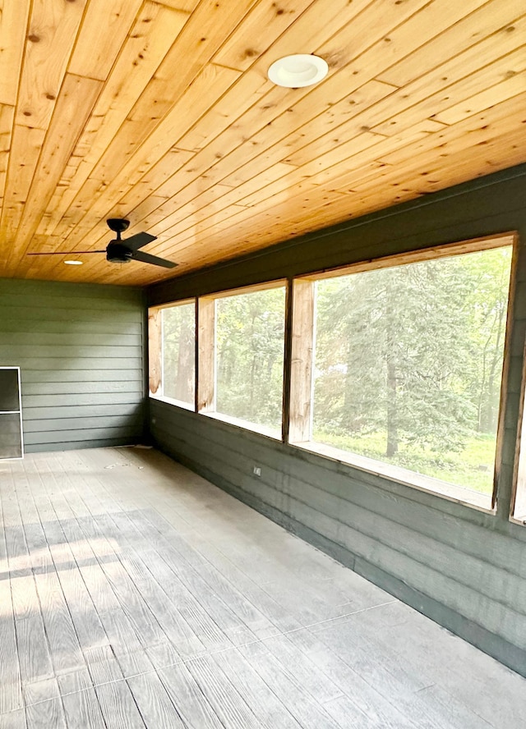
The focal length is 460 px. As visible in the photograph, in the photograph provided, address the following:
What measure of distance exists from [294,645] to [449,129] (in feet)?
8.20

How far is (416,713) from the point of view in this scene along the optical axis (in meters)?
1.93

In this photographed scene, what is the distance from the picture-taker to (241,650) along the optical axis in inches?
91.2

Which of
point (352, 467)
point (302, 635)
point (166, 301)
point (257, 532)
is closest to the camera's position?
point (302, 635)

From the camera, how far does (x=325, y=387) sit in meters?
7.00

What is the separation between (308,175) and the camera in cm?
231

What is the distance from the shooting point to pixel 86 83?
1.46 m

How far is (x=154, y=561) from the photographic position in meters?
3.28

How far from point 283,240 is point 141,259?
125 centimetres

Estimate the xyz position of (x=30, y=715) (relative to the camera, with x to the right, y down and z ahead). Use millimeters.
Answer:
(-955, 1445, 1880)

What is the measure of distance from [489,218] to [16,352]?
6130 mm

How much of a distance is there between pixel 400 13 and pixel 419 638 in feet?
8.92

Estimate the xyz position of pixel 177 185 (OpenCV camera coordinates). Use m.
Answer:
(-0.45, -0.96, 2.44)

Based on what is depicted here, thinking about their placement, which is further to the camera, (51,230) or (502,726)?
(51,230)

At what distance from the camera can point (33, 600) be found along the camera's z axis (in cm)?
275

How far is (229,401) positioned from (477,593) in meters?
6.73

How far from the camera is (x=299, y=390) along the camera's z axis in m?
3.89

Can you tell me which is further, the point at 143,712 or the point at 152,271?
the point at 152,271

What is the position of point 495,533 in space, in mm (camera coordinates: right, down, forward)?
(1166, 848, 2295)

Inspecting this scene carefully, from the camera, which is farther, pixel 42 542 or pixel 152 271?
pixel 152 271

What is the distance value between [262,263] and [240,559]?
8.34ft

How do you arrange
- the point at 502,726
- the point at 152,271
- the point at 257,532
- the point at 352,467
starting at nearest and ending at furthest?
1. the point at 502,726
2. the point at 352,467
3. the point at 257,532
4. the point at 152,271

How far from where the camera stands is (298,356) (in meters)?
3.87
